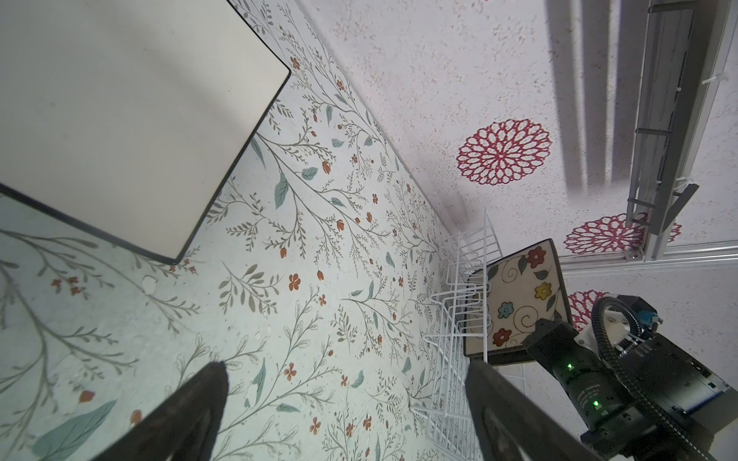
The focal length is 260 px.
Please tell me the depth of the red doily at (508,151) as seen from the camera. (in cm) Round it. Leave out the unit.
53
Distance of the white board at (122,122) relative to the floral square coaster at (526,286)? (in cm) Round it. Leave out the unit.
64
